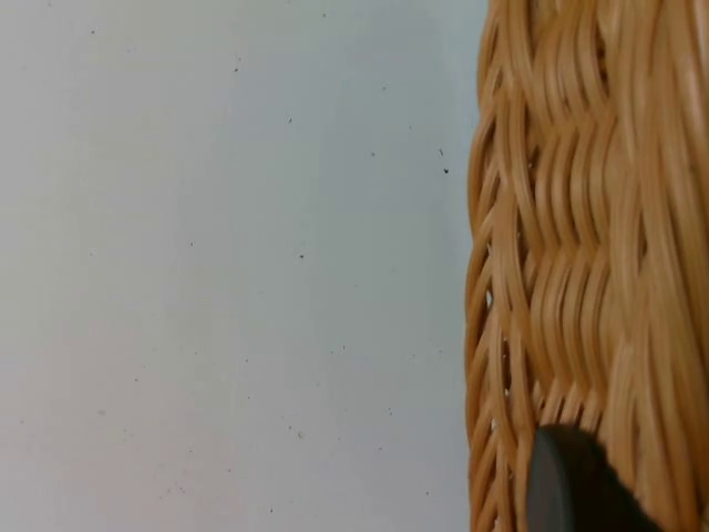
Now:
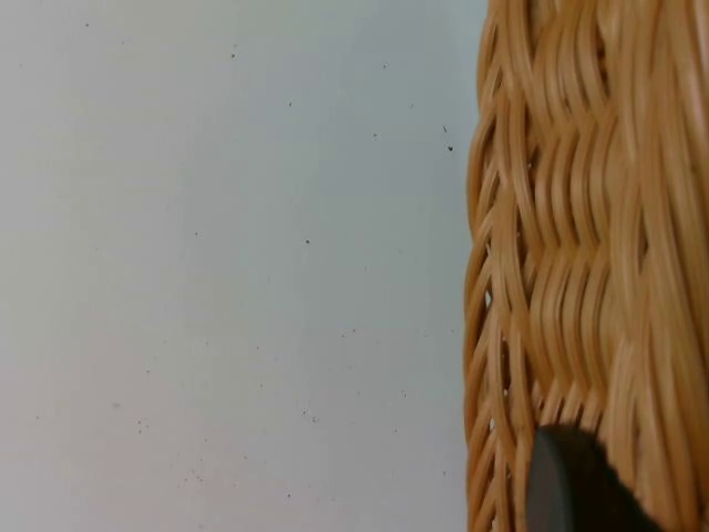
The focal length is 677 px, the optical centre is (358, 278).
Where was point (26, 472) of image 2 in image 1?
[6, 477]
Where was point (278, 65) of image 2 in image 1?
[280, 78]
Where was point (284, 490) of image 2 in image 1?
[267, 504]
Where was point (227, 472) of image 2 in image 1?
[211, 484]
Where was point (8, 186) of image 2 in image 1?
[3, 186]
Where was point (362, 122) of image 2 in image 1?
[362, 138]
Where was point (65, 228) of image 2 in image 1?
[59, 231]
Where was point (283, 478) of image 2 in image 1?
[266, 492]
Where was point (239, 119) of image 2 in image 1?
[239, 129]
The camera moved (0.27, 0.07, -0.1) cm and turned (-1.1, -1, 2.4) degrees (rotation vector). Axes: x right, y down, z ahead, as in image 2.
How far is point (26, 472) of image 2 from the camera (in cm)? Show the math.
Match in image 1: (6, 477)
Lens distortion: small
Corrected for the turn = (6, 477) rotated by (1.1, 1, -2.4) degrees = (31, 475)
Shift in x = 31 - 26 = 5 px, too small to triangulate
Depth ≈ 26.3 cm
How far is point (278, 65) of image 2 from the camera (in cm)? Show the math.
Match in image 1: (280, 78)
Lens distortion: small
Corrected for the turn = (280, 78) rotated by (1.1, 1, -2.4) degrees = (283, 67)
Shift in x = 283 - 278 = 5 px, too small to triangulate
Depth ≈ 31.9 cm
